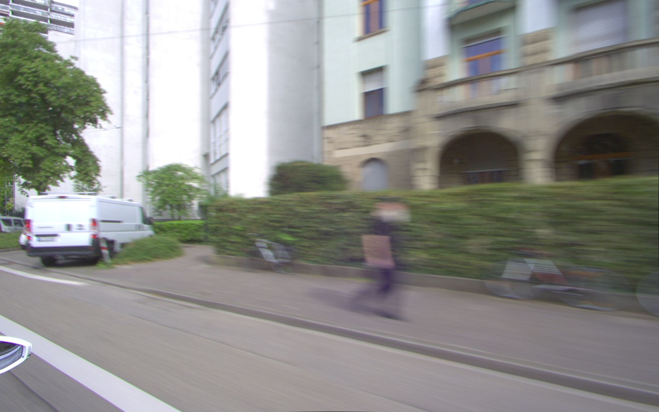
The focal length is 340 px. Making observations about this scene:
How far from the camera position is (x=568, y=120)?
8.63 m

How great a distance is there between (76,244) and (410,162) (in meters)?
11.7

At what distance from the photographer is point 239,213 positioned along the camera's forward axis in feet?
32.8

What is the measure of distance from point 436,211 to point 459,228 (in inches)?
20.9

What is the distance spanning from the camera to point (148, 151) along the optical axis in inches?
1113

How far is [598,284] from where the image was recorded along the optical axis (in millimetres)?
5246

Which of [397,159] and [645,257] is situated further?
[397,159]

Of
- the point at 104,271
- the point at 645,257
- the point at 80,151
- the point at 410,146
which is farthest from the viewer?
the point at 80,151

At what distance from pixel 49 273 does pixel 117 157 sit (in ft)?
91.8

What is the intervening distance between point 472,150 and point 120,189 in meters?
33.9

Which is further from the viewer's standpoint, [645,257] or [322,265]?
[322,265]

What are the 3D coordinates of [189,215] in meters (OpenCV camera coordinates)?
(-8.88, 0.17, 21.28)

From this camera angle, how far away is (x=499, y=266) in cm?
597

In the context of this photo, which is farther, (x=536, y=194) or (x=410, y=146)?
(x=410, y=146)

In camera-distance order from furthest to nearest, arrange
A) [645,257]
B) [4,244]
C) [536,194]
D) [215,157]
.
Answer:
[215,157] > [4,244] > [536,194] > [645,257]

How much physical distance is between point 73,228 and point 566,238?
1295 cm

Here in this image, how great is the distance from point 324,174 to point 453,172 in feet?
15.6

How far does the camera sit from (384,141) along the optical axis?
13685 millimetres

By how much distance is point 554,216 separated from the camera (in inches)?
220

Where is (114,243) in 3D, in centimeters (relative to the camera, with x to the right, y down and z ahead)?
(-768, 108, 1199)

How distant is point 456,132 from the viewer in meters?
10.1

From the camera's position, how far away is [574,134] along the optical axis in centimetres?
976

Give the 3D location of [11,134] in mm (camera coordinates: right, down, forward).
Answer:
(-15878, -3716, 16809)
